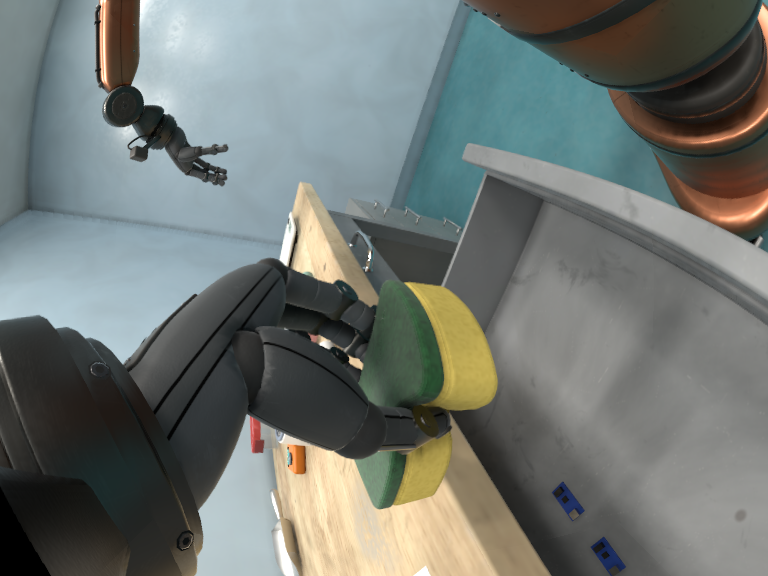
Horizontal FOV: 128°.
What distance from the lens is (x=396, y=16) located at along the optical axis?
1.74 m

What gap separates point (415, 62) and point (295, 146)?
977 millimetres

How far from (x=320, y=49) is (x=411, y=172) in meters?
1.04

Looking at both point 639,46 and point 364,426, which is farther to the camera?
point 639,46

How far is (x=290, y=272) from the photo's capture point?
0.12 meters

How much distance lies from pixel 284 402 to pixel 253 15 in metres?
2.31

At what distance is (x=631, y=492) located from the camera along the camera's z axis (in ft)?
0.62

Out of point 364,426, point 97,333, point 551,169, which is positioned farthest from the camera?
point 97,333

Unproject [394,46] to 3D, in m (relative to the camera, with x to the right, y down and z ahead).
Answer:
(0.068, -1.563, 1.845)

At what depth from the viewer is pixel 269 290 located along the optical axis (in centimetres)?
9.9

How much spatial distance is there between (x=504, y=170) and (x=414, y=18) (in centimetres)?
228.6

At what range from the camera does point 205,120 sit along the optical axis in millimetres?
1724

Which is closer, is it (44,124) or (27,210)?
(44,124)

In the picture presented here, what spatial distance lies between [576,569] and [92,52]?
281.6 cm

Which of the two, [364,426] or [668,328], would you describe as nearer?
[364,426]

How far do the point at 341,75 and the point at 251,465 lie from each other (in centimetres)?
209.5

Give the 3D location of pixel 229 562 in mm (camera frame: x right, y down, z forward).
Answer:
(-333, 591, 520)

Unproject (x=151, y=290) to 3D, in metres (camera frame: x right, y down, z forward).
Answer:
(-1.046, 0.011, 1.303)

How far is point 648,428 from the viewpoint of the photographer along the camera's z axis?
0.636 ft

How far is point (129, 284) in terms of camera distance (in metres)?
1.27

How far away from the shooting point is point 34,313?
2.765 feet

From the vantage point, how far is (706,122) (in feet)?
1.01

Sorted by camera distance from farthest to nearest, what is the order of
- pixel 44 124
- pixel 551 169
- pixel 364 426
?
pixel 44 124 → pixel 551 169 → pixel 364 426
